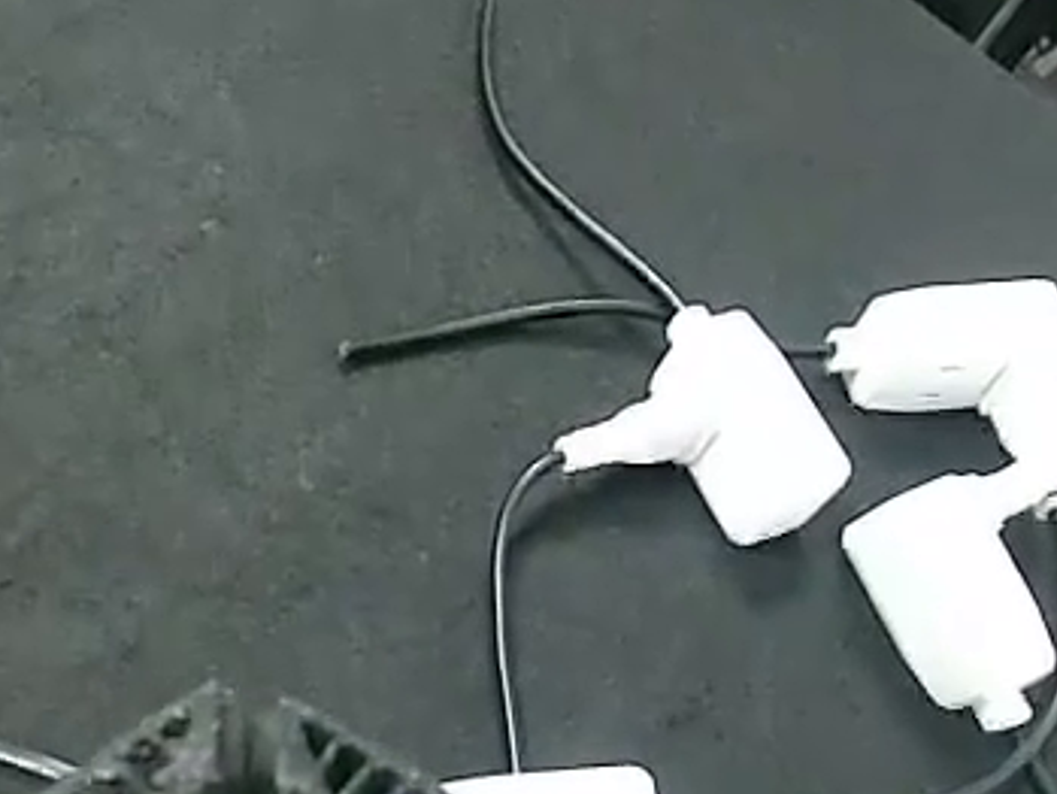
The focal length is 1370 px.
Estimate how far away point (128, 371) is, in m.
0.32
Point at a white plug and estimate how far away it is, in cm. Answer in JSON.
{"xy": [728, 413], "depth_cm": 31.9}
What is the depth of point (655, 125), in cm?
38.8
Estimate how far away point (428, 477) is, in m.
0.32
